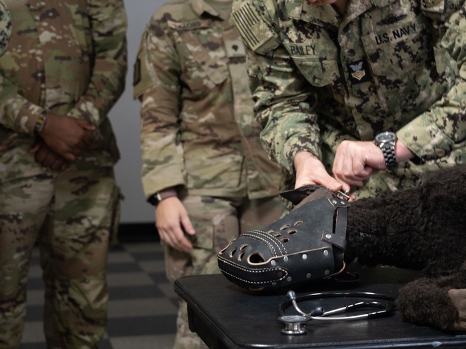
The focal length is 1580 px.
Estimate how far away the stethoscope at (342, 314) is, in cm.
254.3
